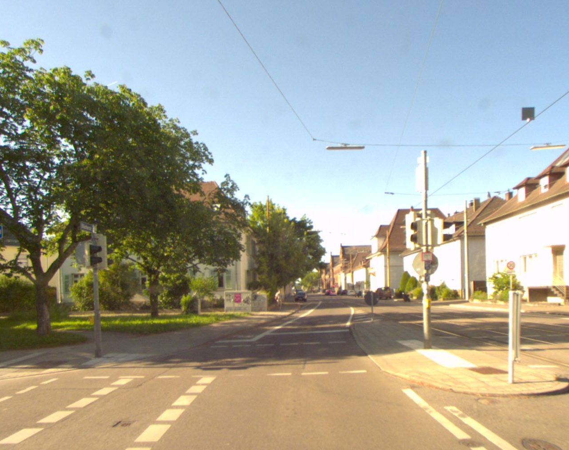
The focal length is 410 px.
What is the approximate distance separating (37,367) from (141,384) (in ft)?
12.1

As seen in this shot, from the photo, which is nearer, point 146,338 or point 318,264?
point 146,338

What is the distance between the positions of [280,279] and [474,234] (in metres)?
22.6

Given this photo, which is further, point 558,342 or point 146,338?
point 146,338

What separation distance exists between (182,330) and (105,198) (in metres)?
6.67

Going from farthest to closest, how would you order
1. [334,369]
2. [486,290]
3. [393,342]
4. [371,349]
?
1. [486,290]
2. [393,342]
3. [371,349]
4. [334,369]

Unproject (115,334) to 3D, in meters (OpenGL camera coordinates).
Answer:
(-6.44, -4.18, -14.89)

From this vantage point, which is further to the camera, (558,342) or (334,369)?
(558,342)

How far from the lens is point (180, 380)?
7.55 metres

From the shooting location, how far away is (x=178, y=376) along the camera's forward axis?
8.00 m

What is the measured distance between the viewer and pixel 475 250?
1794 inches

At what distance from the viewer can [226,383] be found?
7.20m

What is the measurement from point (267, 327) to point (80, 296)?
20891 millimetres

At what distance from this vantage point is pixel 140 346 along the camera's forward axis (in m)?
12.2

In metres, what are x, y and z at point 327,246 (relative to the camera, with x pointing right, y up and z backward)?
(5.40, -2.99, -52.19)

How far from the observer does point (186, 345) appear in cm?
1244

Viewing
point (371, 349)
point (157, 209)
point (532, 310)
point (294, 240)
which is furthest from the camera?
point (294, 240)

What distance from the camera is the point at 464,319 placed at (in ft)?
60.6

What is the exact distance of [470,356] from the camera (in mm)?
8825

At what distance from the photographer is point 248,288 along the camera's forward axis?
37361mm

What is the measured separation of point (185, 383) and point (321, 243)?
45903mm

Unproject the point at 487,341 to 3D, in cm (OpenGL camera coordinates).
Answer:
(584, -336, -1138)

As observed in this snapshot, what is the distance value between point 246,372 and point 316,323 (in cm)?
1144
